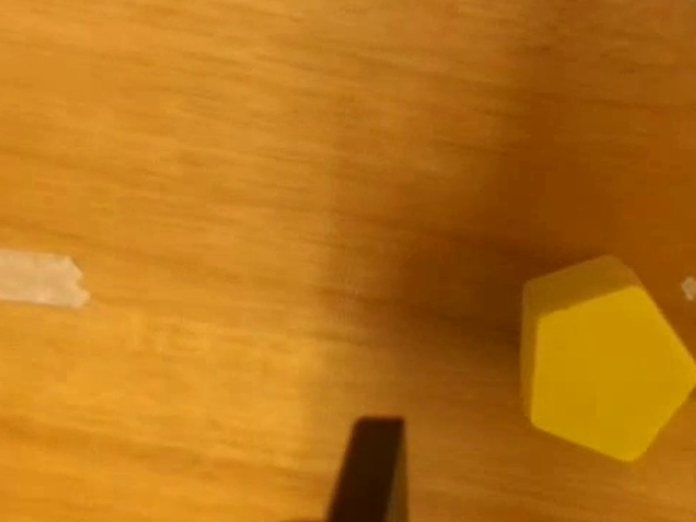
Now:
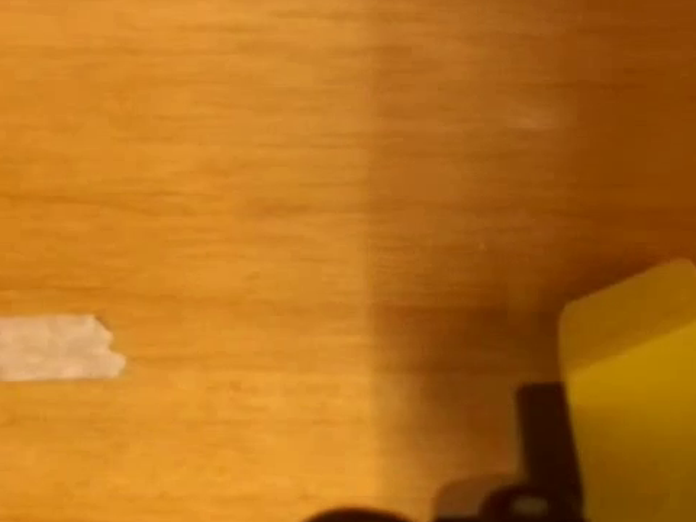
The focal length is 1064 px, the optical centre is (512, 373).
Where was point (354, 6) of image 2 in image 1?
[318, 63]
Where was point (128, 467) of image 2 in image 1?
[73, 381]
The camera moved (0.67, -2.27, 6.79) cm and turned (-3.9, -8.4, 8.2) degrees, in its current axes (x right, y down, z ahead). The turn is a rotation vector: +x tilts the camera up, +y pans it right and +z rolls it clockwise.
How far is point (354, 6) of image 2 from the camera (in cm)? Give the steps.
In image 1: (318, 63)
Lens distortion: small
Corrected for the turn = (318, 63) rotated by (3.9, 8.4, -8.2) degrees = (426, 10)
Disparity in x = 426 - 354 = 72 px
Pixels from centre = 426 - 512 = -86 px
Depth = (focal length × move right - pixels from centre × move ahead) / disparity = (1064 × 0.67 - (-86) × 6.79) / 72 = (712.88 - (-583.94)) / 72 = 1296.82 / 72 = 18.0 cm
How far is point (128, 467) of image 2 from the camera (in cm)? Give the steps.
In image 1: (73, 381)
Lens distortion: small
Corrected for the turn = (73, 381) rotated by (3.9, 8.4, -8.2) degrees = (246, 359)
Disparity in x = 246 - 128 = 118 px
Pixels from centre = 246 - 512 = -266 px
Depth = (focal length × move right - pixels from centre × move ahead) / disparity = (1064 × 0.67 - (-266) × 6.79) / 118 = (712.88 - (-1806.14)) / 118 = 2519.02 / 118 = 21.3 cm
